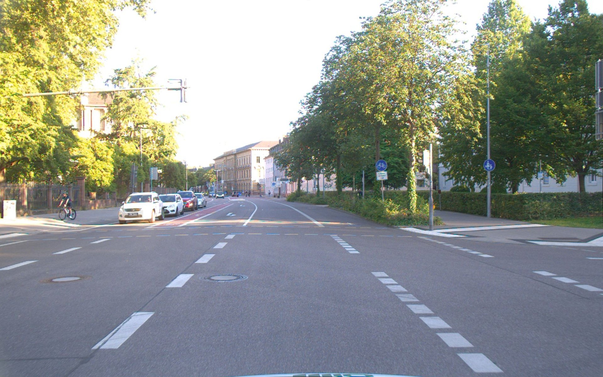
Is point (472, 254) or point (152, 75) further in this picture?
point (152, 75)

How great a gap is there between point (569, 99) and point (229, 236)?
1714cm

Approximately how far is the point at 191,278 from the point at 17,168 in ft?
124

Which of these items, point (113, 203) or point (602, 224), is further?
point (113, 203)

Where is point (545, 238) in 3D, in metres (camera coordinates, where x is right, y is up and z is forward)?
(7.78, -1.66, 16.55)

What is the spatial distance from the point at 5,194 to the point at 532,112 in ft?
98.4

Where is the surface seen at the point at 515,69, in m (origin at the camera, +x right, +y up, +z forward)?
(11.10, 5.84, 26.89)

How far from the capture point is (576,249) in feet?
45.1

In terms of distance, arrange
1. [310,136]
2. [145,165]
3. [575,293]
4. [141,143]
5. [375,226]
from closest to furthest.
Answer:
[575,293], [375,226], [310,136], [145,165], [141,143]

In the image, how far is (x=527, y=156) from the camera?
25843mm

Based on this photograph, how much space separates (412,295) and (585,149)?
1989 centimetres

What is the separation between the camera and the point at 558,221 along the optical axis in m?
21.9

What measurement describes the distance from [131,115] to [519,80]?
2225 inches

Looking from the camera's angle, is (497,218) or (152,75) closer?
(497,218)

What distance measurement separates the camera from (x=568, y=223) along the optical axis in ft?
69.0

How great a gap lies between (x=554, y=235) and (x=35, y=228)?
23.6 metres

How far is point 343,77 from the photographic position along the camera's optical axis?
21778 mm

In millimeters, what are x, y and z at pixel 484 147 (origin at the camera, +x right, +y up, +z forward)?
(11110, 2243, 31604)

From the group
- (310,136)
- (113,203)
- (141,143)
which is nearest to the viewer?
(310,136)

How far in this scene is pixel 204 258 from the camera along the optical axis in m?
11.4

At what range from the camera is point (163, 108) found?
7591 cm

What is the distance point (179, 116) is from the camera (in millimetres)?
75390

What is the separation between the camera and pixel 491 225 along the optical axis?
21.5 meters
